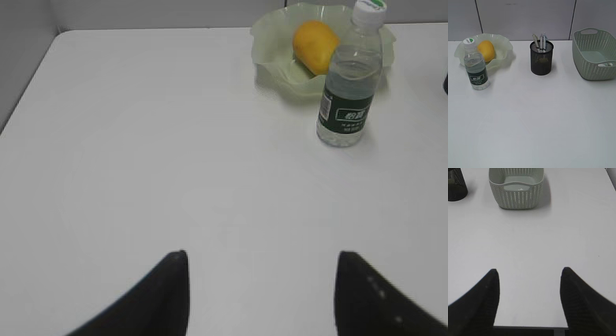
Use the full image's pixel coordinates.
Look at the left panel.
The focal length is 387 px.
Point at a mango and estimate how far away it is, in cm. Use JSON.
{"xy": [315, 46], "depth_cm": 55.5}
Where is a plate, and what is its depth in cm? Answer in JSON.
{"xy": [272, 39], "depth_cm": 59.6}
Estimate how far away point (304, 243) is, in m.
0.391
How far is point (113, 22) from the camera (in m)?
0.666
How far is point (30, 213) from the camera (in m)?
0.412
